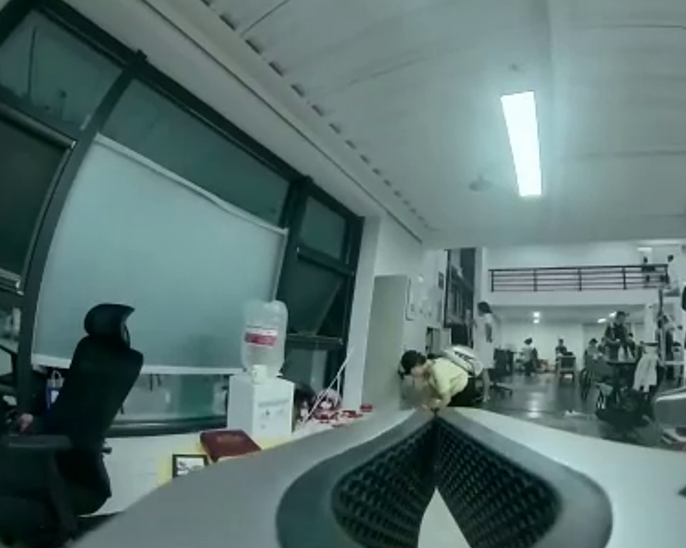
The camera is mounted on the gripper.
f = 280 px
[request] Tell me the distance from the camera to the surface at (624,407). Tell me briefly.
[reply] About 1.76m from the camera.
[request] Which of the two, the surface at (650,171) or the surface at (545,204), is further from the camera? Tell me briefly.
[reply] Farther: the surface at (545,204)
[request] need distance the surface at (650,171) to the surface at (393,189)
Tell me briefly.
[reply] ~2.72m
[request] which of the surface at (298,222) and the surface at (393,189) does the camera see from farther away
Tell me briefly.
[reply] The surface at (393,189) is deeper.
[request] what's the gap in depth from the surface at (474,160) to the surface at (466,259)
Tell me briefly.
[reply] 1.86m, approximately.
[request] Length of the straight line joining the surface at (298,222) and the surface at (545,204)? Tell me briefly.
[reply] Just about 2.69m.
